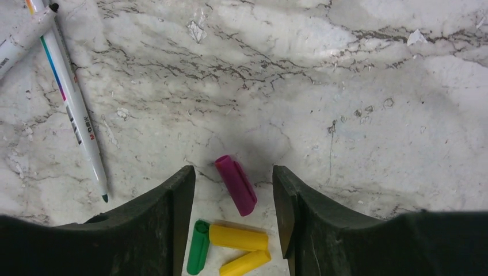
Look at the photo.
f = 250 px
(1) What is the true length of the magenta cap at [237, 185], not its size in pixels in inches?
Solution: It comes to about 1.7 inches.
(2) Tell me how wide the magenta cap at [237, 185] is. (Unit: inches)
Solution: Around 0.6 inches, I'd say.
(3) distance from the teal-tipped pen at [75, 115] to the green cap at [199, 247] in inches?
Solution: Close to 4.7 inches.
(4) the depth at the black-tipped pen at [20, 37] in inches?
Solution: Approximately 5.2 inches.
